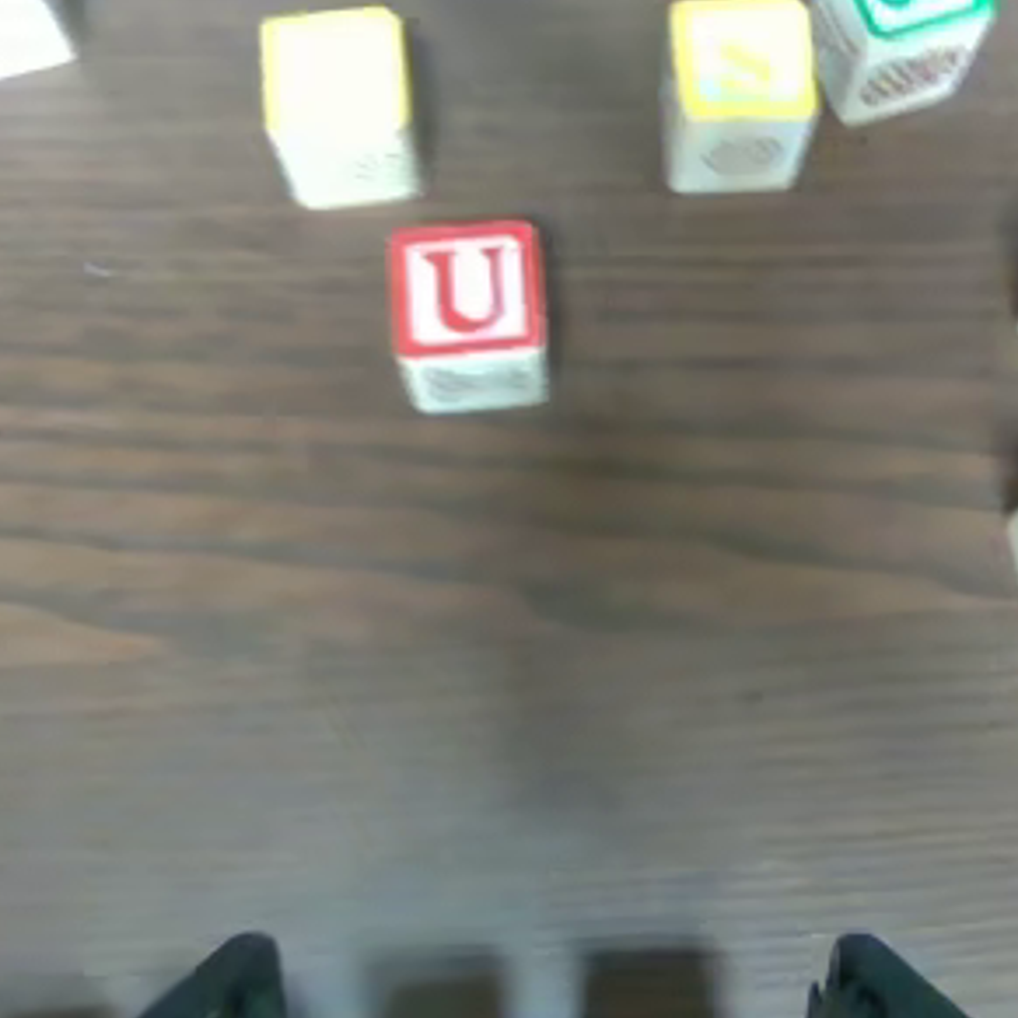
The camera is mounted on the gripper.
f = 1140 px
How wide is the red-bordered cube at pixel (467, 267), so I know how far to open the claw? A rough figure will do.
31 mm.
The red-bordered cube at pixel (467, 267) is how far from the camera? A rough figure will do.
239 mm.
